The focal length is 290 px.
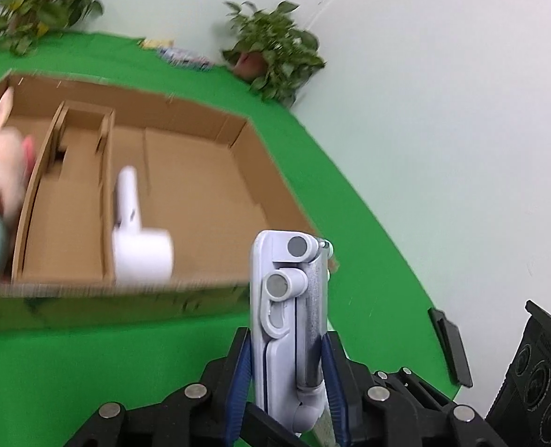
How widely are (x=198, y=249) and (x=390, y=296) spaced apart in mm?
389

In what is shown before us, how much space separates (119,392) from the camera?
182 millimetres

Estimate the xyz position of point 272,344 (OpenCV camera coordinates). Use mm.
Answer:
(-2, 52, 116)

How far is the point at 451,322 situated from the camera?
564mm

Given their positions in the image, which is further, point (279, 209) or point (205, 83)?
point (205, 83)

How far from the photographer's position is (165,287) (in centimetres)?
20.4

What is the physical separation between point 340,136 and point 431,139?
326 millimetres

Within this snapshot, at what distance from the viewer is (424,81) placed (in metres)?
0.69

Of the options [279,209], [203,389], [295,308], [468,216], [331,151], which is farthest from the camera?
[331,151]

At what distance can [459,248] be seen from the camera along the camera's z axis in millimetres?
601

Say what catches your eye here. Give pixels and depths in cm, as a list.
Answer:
- shallow cardboard box (267, 172): 46.4 cm

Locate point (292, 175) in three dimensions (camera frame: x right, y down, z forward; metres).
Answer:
(0.039, -0.113, 0.663)

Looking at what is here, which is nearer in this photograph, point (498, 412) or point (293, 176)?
point (498, 412)

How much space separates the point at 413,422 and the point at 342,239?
53.0 centimetres

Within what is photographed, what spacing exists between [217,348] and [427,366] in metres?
0.41

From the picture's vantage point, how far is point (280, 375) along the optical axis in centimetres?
11.4

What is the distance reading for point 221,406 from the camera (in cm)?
7.1

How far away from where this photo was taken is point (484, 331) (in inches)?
20.30
